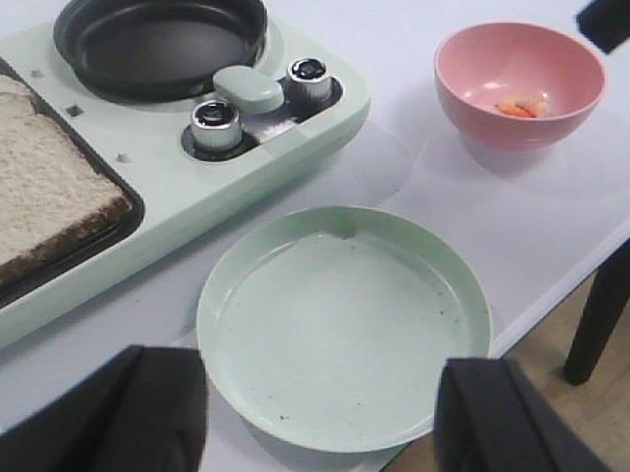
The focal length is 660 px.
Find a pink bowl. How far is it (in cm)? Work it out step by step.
Location: (488, 62)
Edges: (437, 85), (603, 85)
Apparent span = 603 − 437 = 166 px
Actual span ≈ 13.2 cm
Distance from the camera = focal length × actual span ÷ apparent span = 660 × 13.2 ÷ 166 = 52.5 cm
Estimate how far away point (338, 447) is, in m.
0.370
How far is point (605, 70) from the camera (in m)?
0.520
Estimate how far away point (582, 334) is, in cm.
116.5
